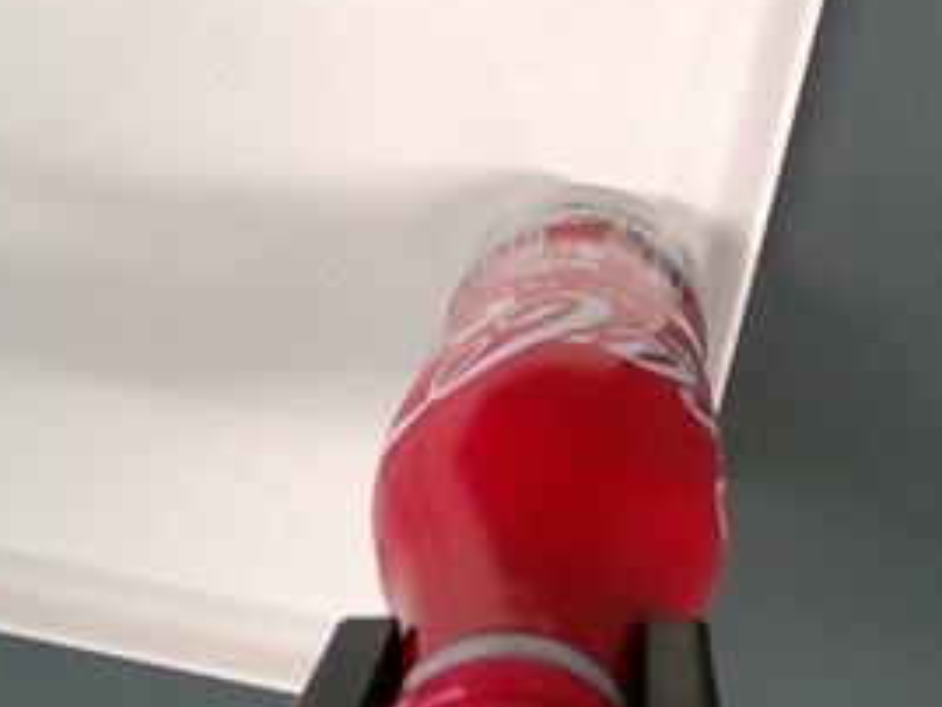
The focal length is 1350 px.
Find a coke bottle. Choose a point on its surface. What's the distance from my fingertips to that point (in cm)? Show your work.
Where the fingertips would meet: pixel (503, 695), depth ≈ 15.5 cm
Coke bottle: pixel (551, 484), depth ≈ 16.9 cm
Ahead = object depth - fingertip depth = 16.9 - 15.5 = 1.4 cm
Right of the fingertips ≈ 0.5 cm
Down from the fingertips ≈ -2.2 cm
Straight-line distance = sqrt(ahead^2 + right^2 + down^2) = sqrt(1.4^2 + 0.5^2 + (-2.2)^2) = 2.7 cm
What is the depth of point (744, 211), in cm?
32.2
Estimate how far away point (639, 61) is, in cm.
31.3
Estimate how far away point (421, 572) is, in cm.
16.0
